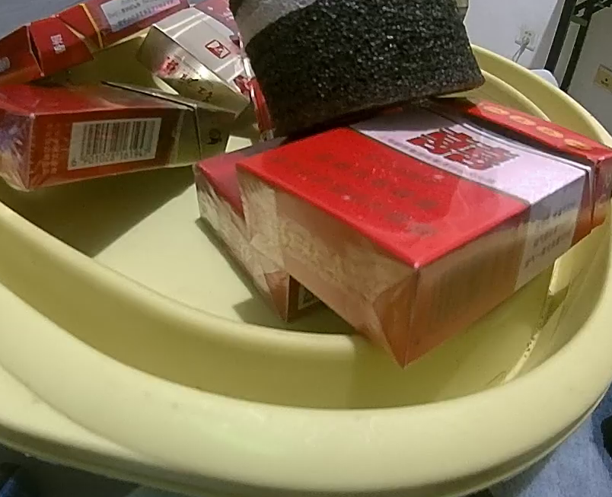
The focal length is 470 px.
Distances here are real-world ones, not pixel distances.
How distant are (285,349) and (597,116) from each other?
2196 millimetres

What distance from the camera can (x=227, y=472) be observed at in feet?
0.184

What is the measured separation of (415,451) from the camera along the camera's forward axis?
6.1 cm

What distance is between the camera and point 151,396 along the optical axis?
60mm

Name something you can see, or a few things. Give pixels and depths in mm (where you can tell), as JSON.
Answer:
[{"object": "pale yellow basin", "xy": [314, 437], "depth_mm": 59}, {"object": "black foam ring", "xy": [360, 33]}]

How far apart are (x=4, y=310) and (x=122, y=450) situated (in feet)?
0.107

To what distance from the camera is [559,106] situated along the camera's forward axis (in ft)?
0.710

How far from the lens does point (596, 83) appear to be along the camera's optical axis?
1670 mm

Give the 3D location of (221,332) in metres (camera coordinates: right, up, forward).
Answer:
(-0.015, -0.015, 0.082)

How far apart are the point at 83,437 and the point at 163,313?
1.19 inches

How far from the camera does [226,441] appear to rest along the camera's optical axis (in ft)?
0.189

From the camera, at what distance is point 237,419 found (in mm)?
59

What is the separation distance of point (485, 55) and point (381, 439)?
0.793ft

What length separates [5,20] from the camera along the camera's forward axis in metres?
0.317

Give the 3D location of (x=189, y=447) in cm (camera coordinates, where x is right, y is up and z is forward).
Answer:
(-1.5, -2.6, 5.7)
